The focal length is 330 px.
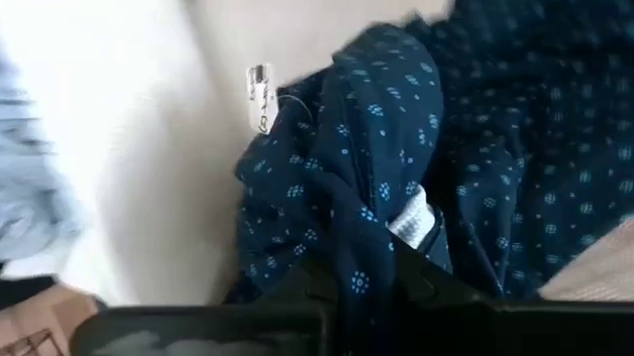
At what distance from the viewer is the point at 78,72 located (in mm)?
283

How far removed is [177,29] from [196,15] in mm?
24

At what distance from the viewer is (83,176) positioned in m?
0.315

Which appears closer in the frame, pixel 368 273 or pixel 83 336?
pixel 83 336

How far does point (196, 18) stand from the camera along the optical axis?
325 mm

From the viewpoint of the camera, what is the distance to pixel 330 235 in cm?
8.4

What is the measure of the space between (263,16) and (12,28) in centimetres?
20.1

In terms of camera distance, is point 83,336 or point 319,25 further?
point 319,25

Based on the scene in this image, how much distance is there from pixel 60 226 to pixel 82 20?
7.52 inches

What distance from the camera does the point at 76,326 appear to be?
365mm

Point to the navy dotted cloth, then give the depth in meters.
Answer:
[359,267], 0.075 meters

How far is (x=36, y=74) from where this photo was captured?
0.888ft

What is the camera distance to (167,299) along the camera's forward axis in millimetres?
358

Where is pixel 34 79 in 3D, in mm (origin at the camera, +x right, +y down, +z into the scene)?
(-232, -81, 271)

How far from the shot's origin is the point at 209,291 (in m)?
0.355

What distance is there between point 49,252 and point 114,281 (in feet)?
0.218

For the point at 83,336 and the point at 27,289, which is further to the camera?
the point at 27,289

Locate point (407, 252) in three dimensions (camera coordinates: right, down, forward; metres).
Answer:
(0.022, 0.018, 0.079)
